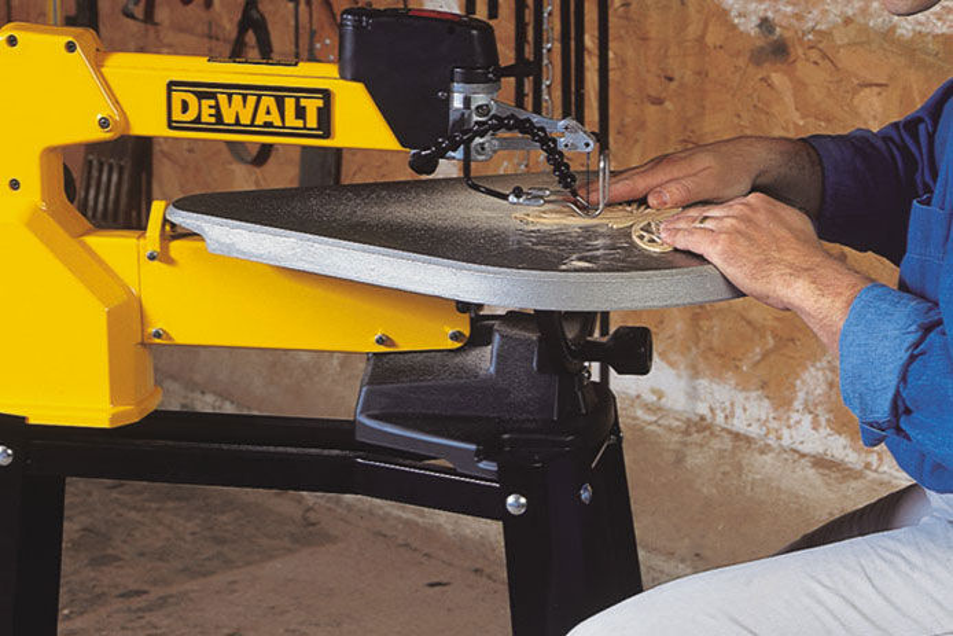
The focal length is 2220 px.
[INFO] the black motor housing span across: 14 centimeters
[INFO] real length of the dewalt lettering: 15 centimeters
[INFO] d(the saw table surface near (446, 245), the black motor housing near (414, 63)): 21 centimeters
